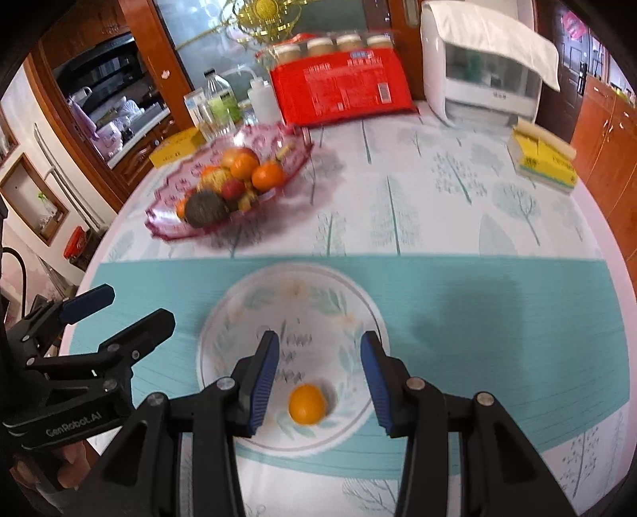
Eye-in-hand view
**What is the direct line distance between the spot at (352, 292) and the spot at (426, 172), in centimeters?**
23.2 cm

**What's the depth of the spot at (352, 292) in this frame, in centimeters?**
24.9 cm

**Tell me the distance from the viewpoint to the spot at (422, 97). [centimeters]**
47.3 cm

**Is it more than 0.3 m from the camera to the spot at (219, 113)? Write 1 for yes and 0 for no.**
1

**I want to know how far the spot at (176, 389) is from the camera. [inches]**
8.8 in

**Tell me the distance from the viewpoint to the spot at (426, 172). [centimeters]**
32.5 cm

